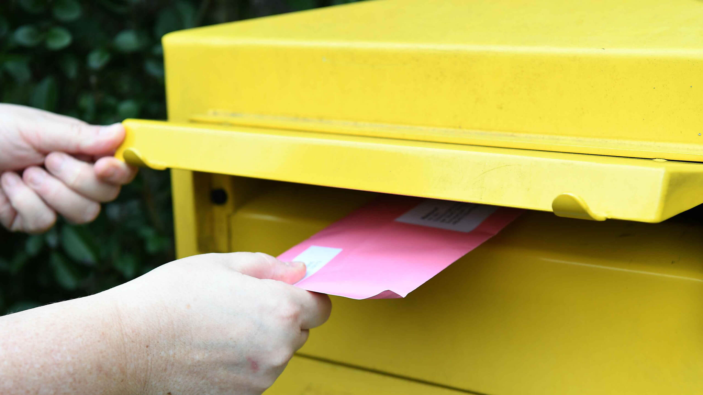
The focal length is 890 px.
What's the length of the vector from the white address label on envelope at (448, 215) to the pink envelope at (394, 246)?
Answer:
Around 6.0cm.
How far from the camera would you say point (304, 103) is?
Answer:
Roughly 63.8cm.
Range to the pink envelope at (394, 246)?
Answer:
I'd estimate 59.4cm.
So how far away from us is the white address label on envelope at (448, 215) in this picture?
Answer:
The depth is 63.3cm.
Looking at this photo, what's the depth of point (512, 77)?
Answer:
Looks like 57.1cm.
